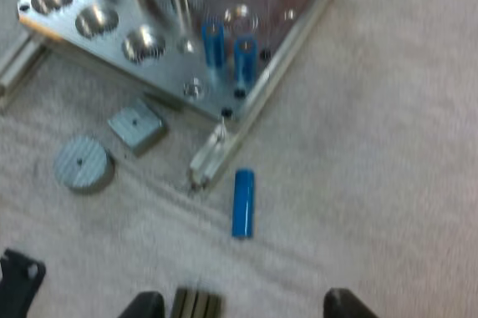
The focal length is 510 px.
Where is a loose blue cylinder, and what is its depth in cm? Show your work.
Location: (242, 204)
Endpoints: (242, 238), (244, 169)
Span in pixels = sqrt((244 - 242)^2 + (238 - 169)^2) = 69 px
Physical span ≈ 6.6 cm
Depth = focal length * physical span / span in pixels = 510 * 6.6 / 69 = 48.8 cm
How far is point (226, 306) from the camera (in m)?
0.450
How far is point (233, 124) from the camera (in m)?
0.450
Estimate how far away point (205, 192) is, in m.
0.480
